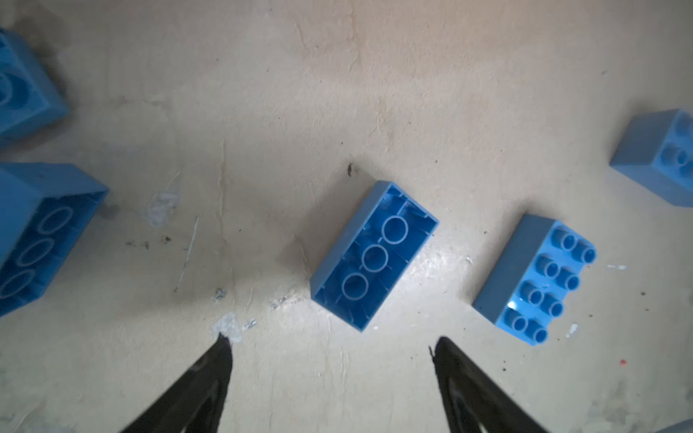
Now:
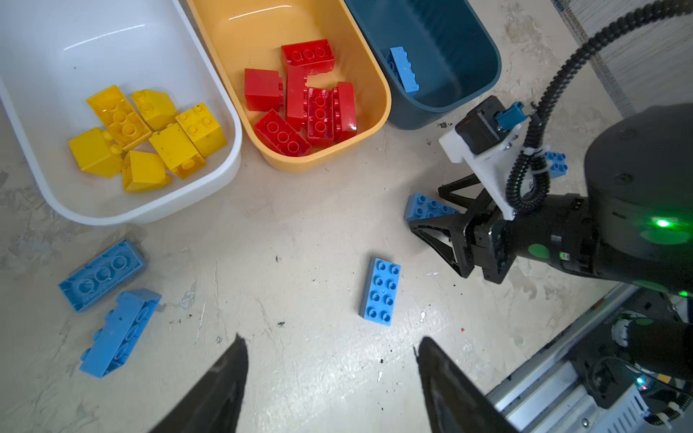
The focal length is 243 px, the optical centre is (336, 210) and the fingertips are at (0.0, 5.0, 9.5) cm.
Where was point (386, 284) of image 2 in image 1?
[560, 277]
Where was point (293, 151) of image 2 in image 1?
out of view
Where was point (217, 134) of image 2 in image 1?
out of view
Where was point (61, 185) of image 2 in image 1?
out of view
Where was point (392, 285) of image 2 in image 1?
[571, 281]
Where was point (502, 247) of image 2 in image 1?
out of view
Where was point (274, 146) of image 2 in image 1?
out of view
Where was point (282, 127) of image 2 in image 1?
out of view
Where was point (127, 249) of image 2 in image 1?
[13, 60]
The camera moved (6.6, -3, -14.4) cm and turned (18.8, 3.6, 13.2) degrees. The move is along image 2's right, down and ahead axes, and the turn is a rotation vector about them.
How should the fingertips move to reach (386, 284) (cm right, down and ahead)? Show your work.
Same point in image 1: (560, 277)
Lens distortion: small
Without the rotation = (560, 277) rotated by (-18.8, -3.6, -13.2) degrees = (576, 308)
Parallax in x = 576 - 386 = 190 px
Pixels from centre = 576 - 336 = 240 px
Depth = (focal length · move right - pixels from centre · move ahead) / parallax = (243 · 6.6 - 240 · (-14.4)) / 190 = (1603.8 - (-3456)) / 190 = 5059.8 / 190 = 26.6 cm
Right of the camera ≈ 5.6 cm
Down from the camera ≈ 7.6 cm
From the fingertips = (right, down, depth) - fingertips = (5.6, 7.6, 26.6) - (0.0, 5.0, 9.5) = (5.6, 2.6, 17.1) cm
Would the fingertips close on that exact spot? no
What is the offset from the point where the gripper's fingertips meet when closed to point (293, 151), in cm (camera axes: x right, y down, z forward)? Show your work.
Same point in image 1: out of view, so can't triangulate
Depth by eye ≈ 28.8 cm
Right of the camera ≈ -5.0 cm
Down from the camera ≈ -6.6 cm
From the fingertips = (right, down, depth) - fingertips = (-5.0, -6.6, 28.8) - (0.0, 5.0, 9.5) = (-5.0, -11.6, 19.3) cm
Would the fingertips close on that exact spot? no
